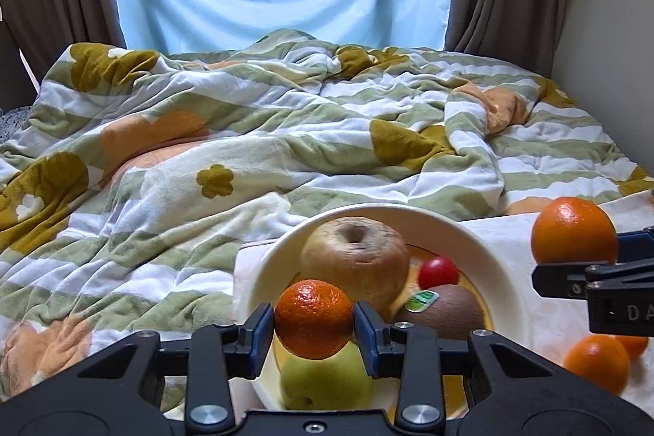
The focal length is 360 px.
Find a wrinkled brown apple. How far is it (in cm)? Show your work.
Position in the image: (354, 256)
Endpoints: (306, 240), (406, 280)
Apparent size = sqrt((406 - 306)^2 + (280 - 240)^2) = 108 px
Real size: about 6.8 cm
Depth = focal length * real size / apparent size = 360 * 6.8 / 108 = 22.7 cm
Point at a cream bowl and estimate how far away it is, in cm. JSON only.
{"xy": [498, 258], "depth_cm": 24.3}
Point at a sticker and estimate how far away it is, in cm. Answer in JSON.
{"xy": [421, 301], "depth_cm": 21.1}
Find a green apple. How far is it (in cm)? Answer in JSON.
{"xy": [323, 381], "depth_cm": 17.1}
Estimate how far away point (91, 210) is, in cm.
61.4
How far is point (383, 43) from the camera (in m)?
1.300
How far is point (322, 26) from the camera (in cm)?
122.8
